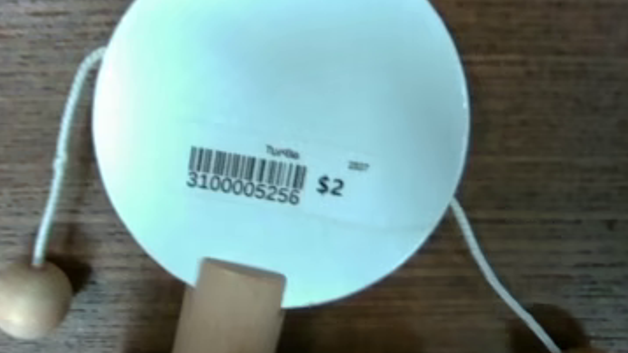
<question>How long would a straight line from the spot at x=511, y=71 to the spot at x=525, y=199 be in metres? Answer in JSON.</question>
<answer>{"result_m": 0.02}</answer>
<question>What is the depth value of the spot at x=511, y=71 in metres? Answer in JSON.</question>
<answer>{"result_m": 0.09}</answer>
<question>i need the depth for the spot at x=278, y=192
(in metres) Answer in JSON.</question>
<answer>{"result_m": 0.08}</answer>
